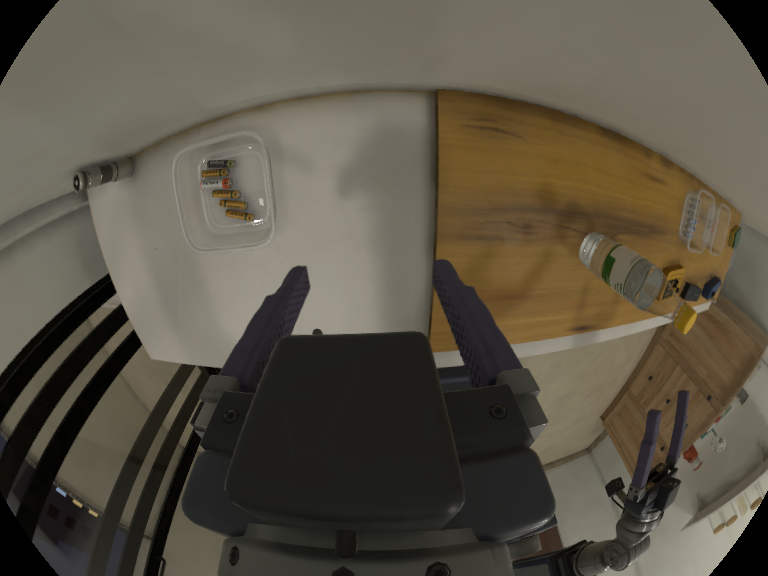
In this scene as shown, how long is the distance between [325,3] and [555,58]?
149 mm

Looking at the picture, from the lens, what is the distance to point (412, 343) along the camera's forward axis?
0.155ft

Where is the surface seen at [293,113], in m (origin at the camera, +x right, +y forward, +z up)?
(-0.110, 0.256, 0.212)

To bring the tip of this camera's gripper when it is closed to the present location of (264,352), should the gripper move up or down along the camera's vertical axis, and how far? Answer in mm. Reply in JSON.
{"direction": "down", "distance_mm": 35}

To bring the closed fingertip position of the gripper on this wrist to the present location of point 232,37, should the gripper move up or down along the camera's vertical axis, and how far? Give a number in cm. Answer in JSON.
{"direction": "up", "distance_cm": 12.6}

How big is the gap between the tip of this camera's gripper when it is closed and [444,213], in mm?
183

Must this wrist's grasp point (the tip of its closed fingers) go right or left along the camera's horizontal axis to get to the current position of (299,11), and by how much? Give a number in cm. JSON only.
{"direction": "left", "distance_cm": 3.2}

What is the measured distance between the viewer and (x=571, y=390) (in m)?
1.25

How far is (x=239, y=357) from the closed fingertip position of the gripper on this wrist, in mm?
100

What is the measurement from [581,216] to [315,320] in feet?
1.47

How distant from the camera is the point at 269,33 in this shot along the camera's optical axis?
85 mm

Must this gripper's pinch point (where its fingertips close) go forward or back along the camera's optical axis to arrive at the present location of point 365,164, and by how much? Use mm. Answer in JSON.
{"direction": "forward", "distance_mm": 126}

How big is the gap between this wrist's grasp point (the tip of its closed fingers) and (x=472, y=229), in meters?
0.20

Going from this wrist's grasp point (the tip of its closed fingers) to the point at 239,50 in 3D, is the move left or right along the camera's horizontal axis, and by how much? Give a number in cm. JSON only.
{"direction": "left", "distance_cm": 7.9}

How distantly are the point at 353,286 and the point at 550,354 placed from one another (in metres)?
1.14

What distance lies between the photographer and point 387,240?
34.3cm

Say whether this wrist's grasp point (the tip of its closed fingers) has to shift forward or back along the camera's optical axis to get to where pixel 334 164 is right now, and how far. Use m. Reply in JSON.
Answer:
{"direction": "forward", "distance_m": 0.124}

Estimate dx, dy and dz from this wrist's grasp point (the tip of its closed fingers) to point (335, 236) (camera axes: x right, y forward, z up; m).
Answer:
(-0.055, 0.170, 0.059)

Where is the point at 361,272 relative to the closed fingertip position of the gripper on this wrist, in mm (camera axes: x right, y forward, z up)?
(-23, 196, 13)

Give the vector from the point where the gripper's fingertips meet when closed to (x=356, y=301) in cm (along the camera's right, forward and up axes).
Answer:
(-3.2, 21.9, -2.9)
